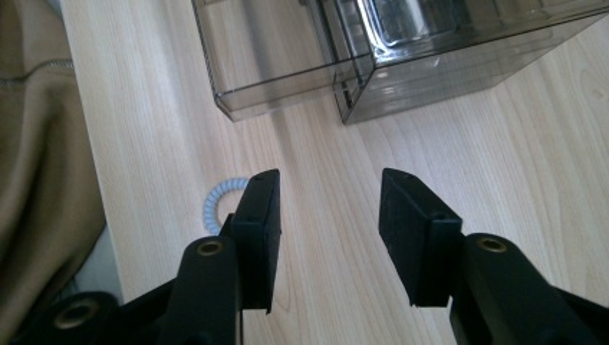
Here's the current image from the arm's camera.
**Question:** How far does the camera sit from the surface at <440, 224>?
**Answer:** 0.070 m

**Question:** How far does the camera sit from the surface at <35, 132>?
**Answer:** 0.265 m

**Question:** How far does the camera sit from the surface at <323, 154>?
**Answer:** 0.252 m

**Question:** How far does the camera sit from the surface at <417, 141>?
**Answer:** 0.255 m

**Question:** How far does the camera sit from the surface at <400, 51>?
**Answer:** 0.153 m

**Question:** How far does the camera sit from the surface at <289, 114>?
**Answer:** 0.255 m

